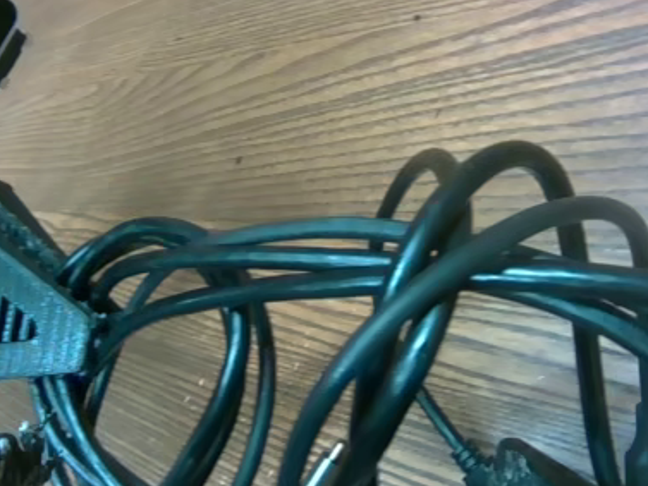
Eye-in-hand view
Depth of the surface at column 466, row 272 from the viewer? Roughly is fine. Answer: I'd estimate 81 mm.
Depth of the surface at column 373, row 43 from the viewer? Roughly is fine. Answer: I'd estimate 307 mm.
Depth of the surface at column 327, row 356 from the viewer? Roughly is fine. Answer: I'd estimate 235 mm.
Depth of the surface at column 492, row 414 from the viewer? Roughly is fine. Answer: I'd estimate 194 mm.
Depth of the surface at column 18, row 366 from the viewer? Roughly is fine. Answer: I'd estimate 136 mm.
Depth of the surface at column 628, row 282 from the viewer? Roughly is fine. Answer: I'd estimate 77 mm.
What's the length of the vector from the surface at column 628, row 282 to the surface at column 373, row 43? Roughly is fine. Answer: Around 256 mm.
